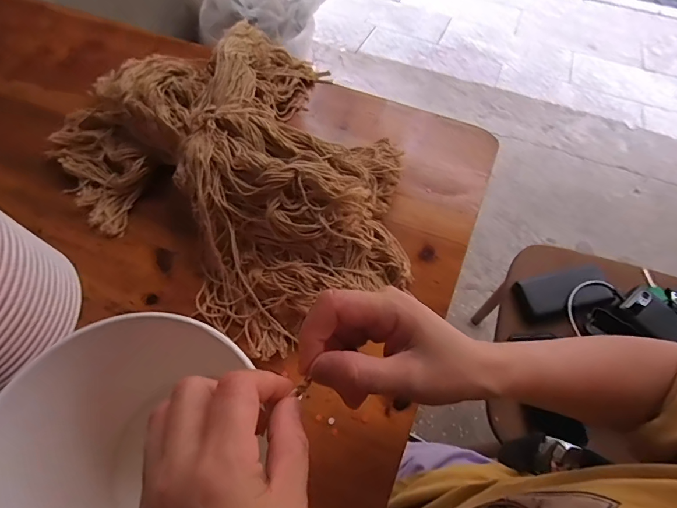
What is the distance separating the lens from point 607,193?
126.6 cm

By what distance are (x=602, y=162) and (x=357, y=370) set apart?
1438 millimetres

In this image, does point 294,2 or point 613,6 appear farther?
point 613,6

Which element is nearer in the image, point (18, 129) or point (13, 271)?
point (13, 271)

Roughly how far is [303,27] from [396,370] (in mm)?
1098

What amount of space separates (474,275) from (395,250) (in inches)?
32.76

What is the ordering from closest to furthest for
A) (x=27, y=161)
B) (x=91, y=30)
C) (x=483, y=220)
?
(x=27, y=161), (x=91, y=30), (x=483, y=220)

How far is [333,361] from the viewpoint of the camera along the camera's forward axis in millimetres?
225

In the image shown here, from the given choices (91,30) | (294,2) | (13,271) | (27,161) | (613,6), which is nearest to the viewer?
(13,271)

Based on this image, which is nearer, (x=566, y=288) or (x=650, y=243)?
(x=566, y=288)

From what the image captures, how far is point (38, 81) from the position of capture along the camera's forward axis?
52.0cm

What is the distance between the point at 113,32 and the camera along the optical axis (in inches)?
21.96

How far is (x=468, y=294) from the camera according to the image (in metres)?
1.126

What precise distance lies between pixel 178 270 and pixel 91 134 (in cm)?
19.5

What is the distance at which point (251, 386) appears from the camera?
19.3 cm

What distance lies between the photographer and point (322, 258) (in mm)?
369

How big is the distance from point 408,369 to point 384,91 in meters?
1.412

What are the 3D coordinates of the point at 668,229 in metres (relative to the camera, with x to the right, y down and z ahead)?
(0.993, -0.074, 1.214)

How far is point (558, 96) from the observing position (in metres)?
1.628

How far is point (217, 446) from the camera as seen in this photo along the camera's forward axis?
6.61 inches

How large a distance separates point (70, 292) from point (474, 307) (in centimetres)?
96.1

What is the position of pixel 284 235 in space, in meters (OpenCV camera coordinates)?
(-0.048, -0.016, 0.359)

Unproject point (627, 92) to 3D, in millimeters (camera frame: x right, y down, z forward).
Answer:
(1187, -663, 1655)
